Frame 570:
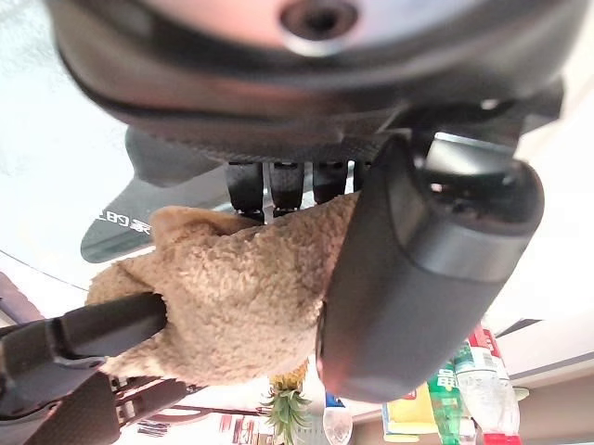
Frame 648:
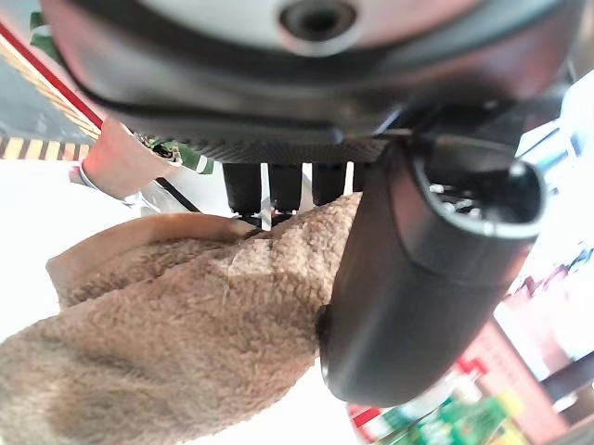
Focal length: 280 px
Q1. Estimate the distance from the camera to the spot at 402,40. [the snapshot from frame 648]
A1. 0.044 metres.

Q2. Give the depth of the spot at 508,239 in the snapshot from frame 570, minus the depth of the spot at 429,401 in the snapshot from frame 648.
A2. -0.357 metres.

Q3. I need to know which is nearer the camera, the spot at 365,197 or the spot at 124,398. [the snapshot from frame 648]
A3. The spot at 365,197.

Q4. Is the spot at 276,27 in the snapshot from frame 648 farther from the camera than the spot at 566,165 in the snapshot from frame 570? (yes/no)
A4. No.

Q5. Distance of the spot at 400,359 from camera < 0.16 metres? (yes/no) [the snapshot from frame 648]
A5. Yes.

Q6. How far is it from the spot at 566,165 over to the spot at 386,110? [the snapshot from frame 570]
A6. 0.337 metres.

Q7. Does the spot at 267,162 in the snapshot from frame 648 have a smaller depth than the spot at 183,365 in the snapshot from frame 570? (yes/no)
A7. Yes.

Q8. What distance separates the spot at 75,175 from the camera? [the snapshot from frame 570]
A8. 0.332 metres.

